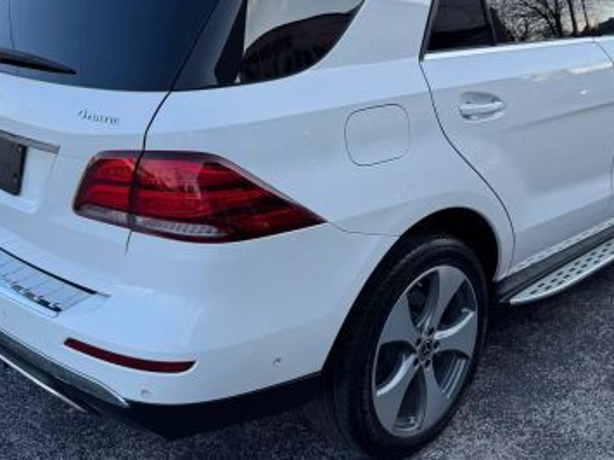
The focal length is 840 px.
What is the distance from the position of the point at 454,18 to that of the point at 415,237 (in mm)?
752

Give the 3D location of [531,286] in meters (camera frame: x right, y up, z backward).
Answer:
(0.86, -0.21, -3.23)

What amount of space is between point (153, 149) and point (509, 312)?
1.69 m

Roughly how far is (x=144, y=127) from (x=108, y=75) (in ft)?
0.81

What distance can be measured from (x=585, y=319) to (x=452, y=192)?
1.53m

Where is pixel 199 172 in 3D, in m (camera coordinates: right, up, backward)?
(-0.26, 0.14, -2.08)

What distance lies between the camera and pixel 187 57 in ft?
7.07

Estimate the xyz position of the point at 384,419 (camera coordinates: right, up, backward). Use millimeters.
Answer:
(247, -594, -2692)

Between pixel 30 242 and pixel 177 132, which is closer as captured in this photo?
pixel 177 132

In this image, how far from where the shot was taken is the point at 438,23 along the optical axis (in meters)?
2.67

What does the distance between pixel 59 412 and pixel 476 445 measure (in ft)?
4.95

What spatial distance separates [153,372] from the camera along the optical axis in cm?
215

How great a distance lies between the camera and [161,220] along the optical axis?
2.12 meters

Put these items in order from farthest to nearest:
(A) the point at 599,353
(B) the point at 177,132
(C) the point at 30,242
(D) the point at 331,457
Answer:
(A) the point at 599,353 → (D) the point at 331,457 → (C) the point at 30,242 → (B) the point at 177,132

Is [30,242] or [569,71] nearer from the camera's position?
[30,242]

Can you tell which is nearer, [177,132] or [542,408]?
[177,132]

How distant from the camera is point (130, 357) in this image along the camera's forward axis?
2.16 m

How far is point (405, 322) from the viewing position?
8.75 feet

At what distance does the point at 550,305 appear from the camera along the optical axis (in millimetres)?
3980

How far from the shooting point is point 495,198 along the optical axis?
9.38ft

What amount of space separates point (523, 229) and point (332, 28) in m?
1.15

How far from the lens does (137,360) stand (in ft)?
7.07

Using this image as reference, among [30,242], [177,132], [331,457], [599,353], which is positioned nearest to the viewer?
[177,132]
